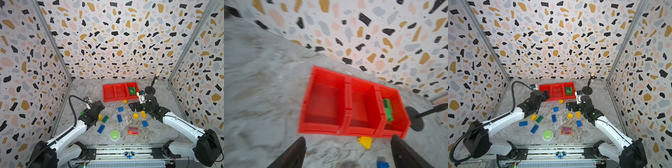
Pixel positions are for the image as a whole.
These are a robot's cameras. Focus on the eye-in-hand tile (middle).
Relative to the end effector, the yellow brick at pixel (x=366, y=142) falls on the right.
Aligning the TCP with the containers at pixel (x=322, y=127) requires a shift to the left.
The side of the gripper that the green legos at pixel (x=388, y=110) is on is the right.
